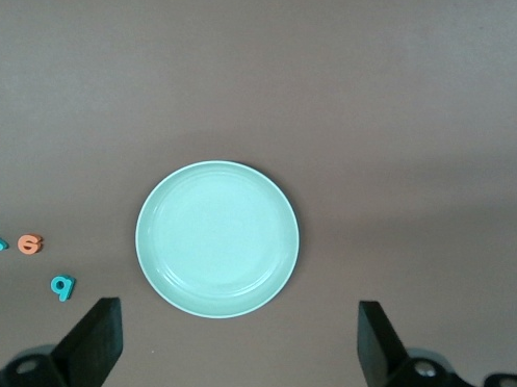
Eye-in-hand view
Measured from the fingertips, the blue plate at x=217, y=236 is 351 mm away.
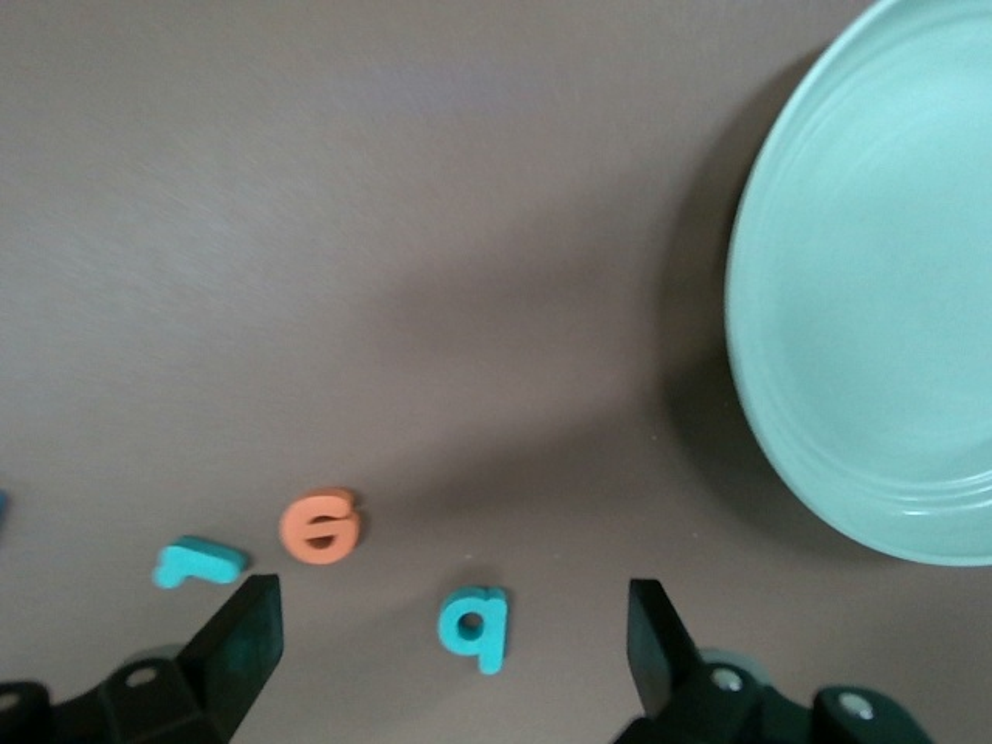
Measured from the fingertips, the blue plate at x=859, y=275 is 170 mm away.
